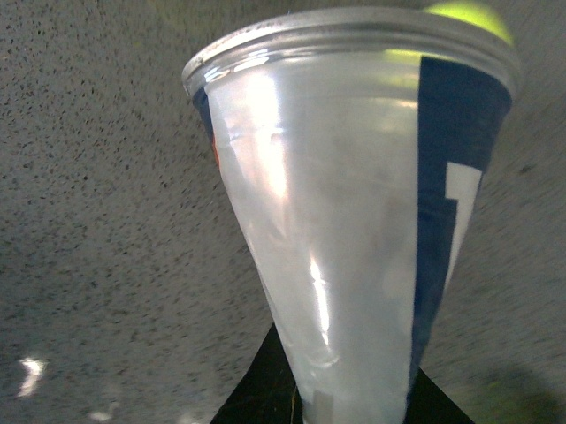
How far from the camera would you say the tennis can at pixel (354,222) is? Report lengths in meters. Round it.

0.07 m

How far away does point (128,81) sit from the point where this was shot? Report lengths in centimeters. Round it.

22 cm

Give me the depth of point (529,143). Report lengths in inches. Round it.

9 in

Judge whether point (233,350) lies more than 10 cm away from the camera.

Yes

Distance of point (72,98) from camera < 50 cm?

Yes

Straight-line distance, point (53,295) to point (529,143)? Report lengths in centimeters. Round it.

32 cm

